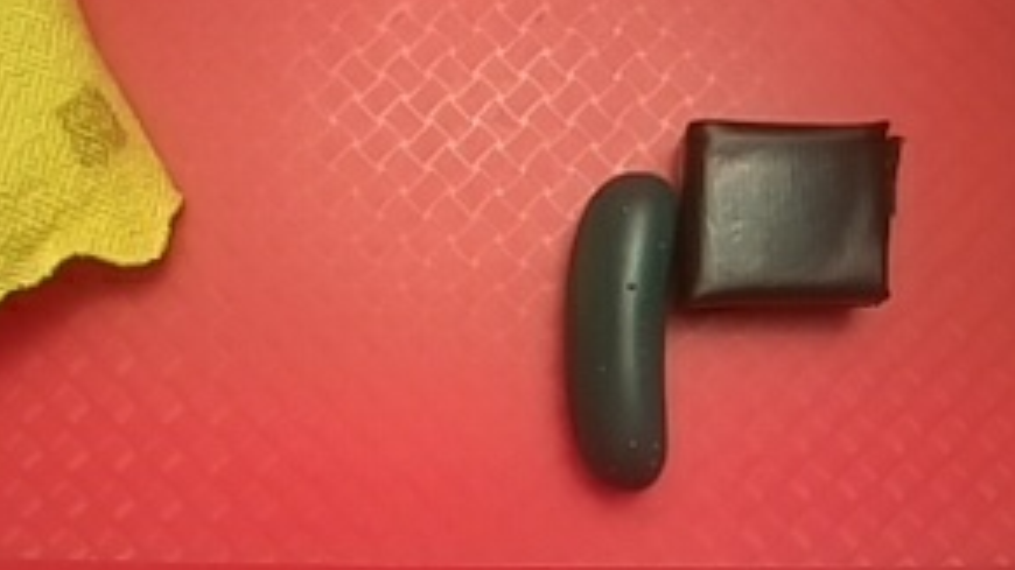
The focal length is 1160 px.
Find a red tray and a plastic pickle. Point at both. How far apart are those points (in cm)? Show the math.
Red tray: pixel (365, 487), depth ~ 27.9 cm
Plastic pickle: pixel (624, 330), depth ~ 25.5 cm
Gap across the image ~ 6.9 cm
Depth gap = 27.9 - 25.5 = 2.4 cm
Total distance = sqrt(gap across the image**2 + depth gap**2) = sqrt(6.9**2 + 2.4**2) = 7.3 cm
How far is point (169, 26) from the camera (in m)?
0.286
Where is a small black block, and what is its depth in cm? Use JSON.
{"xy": [789, 208], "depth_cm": 25.5}
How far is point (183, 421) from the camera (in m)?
0.281
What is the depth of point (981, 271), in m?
0.278
